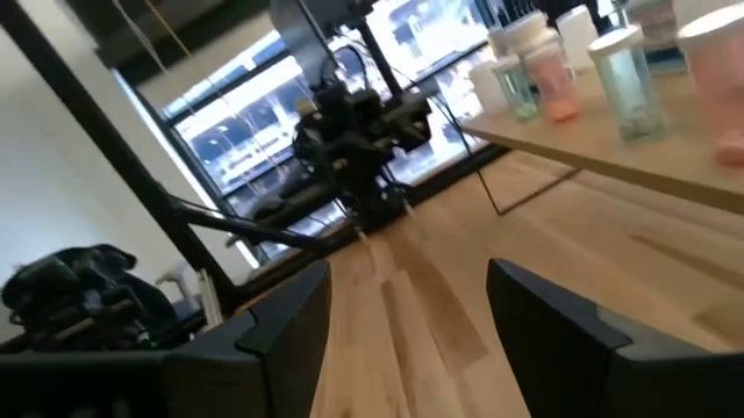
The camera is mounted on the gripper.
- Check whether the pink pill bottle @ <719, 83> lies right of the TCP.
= Yes.
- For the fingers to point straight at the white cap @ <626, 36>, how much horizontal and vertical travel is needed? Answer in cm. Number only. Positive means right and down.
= [+12.1, -7.2]
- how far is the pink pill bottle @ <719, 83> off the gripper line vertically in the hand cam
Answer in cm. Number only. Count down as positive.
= -5.0
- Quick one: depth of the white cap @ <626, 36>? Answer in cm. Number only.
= 19.9
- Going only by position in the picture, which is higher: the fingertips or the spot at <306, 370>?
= The fingertips.
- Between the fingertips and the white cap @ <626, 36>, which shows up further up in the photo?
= The white cap @ <626, 36>.
